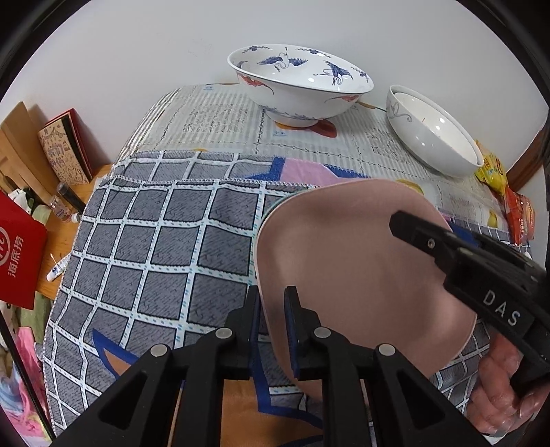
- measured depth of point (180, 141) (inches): 8.5
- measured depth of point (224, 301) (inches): 5.3
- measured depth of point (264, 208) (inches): 6.8
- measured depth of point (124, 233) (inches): 6.1
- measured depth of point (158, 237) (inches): 6.1
